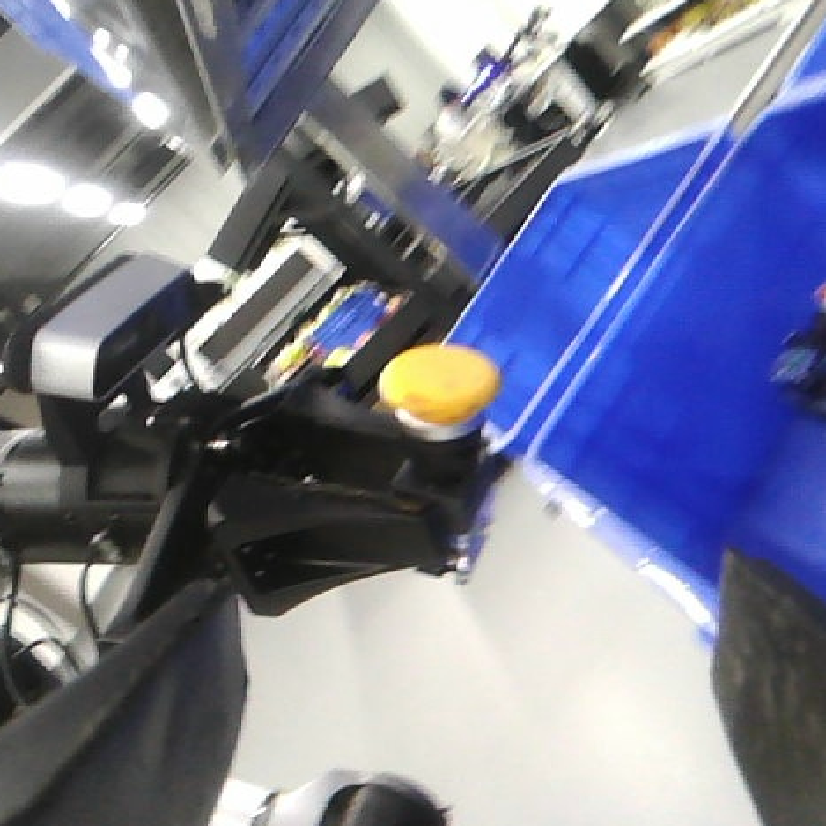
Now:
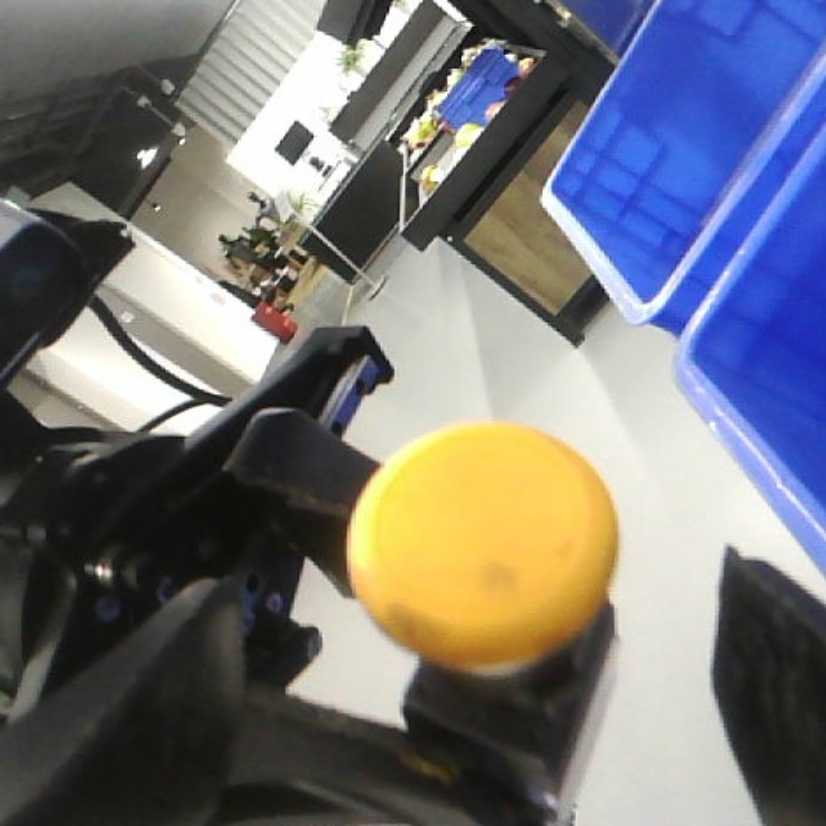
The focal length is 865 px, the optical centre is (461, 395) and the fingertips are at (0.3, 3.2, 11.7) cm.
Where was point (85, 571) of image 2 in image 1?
[205, 446]
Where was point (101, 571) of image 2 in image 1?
[217, 444]
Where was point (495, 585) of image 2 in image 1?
[448, 388]
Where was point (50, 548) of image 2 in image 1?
[189, 429]
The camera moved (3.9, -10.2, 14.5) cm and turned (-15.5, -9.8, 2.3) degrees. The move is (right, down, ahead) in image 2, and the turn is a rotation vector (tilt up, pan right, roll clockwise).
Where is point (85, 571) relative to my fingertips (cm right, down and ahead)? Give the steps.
In image 1: (205, 446)
Lens distortion: small
Corrected for the turn = (205, 446) rotated by (15.5, 9.8, -2.3) degrees = (355, 218)
Shift in y = 218 - 571 = -353 px
Pixels from centre = 218 - 395 = -177 px
Depth = (focal length * move down - pixels from centre * move ahead) / shift = (865 * (-10.2) - (-177) * 14.5) / (-353) = (-8823 - (-2566.5)) / (-353) = -6256.5 / (-353) = 17.7 cm
Right of the camera = (x - centre x) * depth / focal length = (85 - 461) * 17.7 / 865 = -7.7 cm
Down from the camera = (y - centre y) * depth / focal length = (571 - 395) * 17.7 / 865 = 3.6 cm
Offset = (right, down, depth) - fingertips = (-7.7, 3.6, 17.7) - (0.3, 3.2, 11.7) = (-8.0, 0.4, 6.0) cm
Between the fingers? no
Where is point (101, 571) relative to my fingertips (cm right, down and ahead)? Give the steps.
In image 1: (217, 444)
Lens distortion: small
Corrected for the turn = (217, 444) rotated by (15.5, 9.8, -2.3) degrees = (366, 216)
Shift in y = 216 - 571 = -355 px
Pixels from centre = 216 - 395 = -179 px
Depth = (focal length * move down - pixels from centre * move ahead) / shift = (865 * (-10.2) - (-179) * 14.5) / (-355) = (-8823 - (-2595.5)) / (-355) = -6227.5 / (-355) = 17.5 cm
Right of the camera = (x - centre x) * depth / focal length = (101 - 461) * 17.5 / 865 = -7.3 cm
Down from the camera = (y - centre y) * depth / focal length = (571 - 395) * 17.5 / 865 = 3.6 cm
Offset = (right, down, depth) - fingertips = (-7.3, 3.6, 17.5) - (0.3, 3.2, 11.7) = (-7.6, 0.4, 5.8) cm
Between the fingers? no
